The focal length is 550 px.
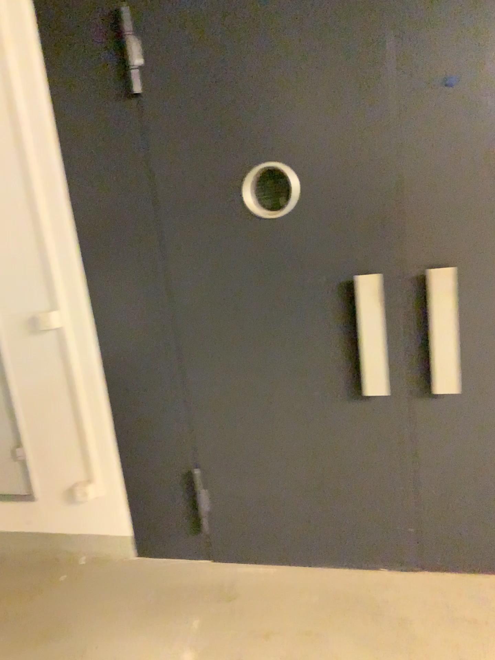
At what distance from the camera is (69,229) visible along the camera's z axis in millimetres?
2184

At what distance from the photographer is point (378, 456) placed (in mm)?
2111

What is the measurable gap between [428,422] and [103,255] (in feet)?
4.62

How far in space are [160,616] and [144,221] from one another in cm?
152

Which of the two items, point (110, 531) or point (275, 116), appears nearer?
point (275, 116)

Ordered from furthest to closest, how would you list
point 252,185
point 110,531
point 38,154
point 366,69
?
point 110,531
point 38,154
point 252,185
point 366,69

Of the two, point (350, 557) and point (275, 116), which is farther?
point (350, 557)

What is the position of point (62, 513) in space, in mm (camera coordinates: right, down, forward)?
(-860, 887, 2555)

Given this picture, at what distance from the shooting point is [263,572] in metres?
2.27

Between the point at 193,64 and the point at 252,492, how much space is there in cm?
166

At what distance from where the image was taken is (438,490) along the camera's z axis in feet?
6.86

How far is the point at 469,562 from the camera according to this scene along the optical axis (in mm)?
2135

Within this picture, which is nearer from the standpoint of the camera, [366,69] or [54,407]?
[366,69]

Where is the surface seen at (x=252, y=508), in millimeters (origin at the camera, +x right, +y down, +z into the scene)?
(26, 777, 2299)

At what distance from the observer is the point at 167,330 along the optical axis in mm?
2193

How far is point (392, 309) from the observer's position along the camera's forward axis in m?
1.94

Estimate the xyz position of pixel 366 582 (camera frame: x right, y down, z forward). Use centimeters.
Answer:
(47, 102, 214)

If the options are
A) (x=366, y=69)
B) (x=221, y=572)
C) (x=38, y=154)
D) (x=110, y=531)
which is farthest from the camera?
(x=110, y=531)

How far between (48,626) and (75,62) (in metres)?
2.15

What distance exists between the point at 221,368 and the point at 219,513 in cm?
66

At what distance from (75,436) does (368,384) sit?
1.30 metres

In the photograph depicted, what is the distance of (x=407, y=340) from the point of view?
1971 mm

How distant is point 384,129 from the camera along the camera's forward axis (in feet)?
5.96
